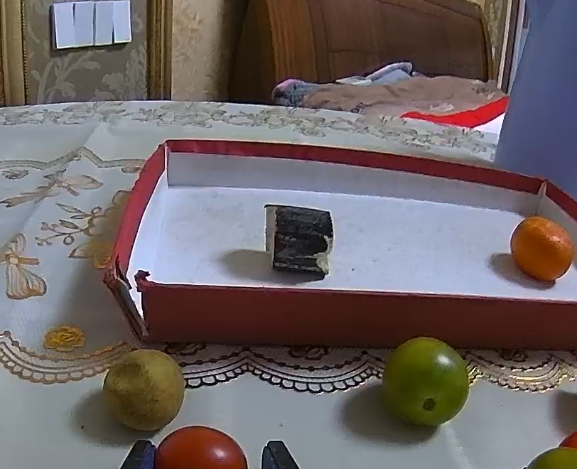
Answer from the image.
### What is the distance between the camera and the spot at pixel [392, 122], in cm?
~69 cm

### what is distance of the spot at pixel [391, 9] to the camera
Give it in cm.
~172 cm

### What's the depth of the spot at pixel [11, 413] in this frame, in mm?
~170 mm

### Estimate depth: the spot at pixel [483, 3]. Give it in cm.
~263 cm

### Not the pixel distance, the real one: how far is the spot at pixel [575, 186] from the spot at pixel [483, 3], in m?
~2.63 m

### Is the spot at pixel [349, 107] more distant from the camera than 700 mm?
yes

